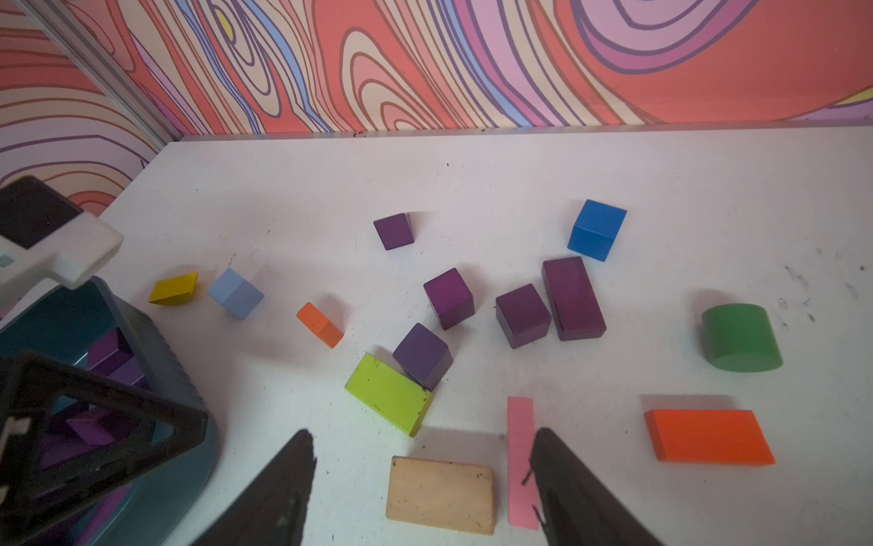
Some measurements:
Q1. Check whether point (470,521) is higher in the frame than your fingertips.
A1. No.

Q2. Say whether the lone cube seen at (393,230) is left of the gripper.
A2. Yes.

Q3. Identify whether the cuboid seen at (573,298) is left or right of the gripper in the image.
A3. Right.

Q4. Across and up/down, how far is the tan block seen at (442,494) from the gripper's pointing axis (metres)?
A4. Right by 0.011 m, down by 0.094 m.

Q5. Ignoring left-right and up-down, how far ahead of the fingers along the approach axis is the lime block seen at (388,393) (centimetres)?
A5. 10.0 cm.

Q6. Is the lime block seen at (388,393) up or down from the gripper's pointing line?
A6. Down.

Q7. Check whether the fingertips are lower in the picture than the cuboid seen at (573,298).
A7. Yes.

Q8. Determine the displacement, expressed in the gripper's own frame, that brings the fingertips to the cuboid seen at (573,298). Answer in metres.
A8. Right by 0.112 m, down by 0.030 m, forward by 0.135 m.

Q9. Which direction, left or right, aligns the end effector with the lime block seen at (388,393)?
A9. Left.

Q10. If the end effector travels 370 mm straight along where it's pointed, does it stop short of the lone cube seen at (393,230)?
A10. No.

